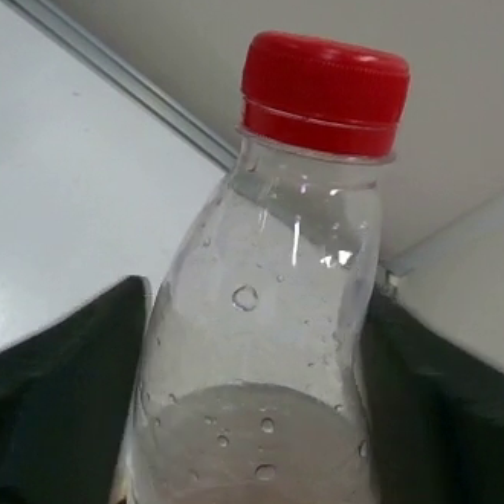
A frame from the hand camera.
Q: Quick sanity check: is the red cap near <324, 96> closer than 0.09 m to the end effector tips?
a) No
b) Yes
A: b
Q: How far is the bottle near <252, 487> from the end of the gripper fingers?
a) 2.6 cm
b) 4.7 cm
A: b
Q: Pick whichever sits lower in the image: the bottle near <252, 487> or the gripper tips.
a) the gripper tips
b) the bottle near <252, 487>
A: b
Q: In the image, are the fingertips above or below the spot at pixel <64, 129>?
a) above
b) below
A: b
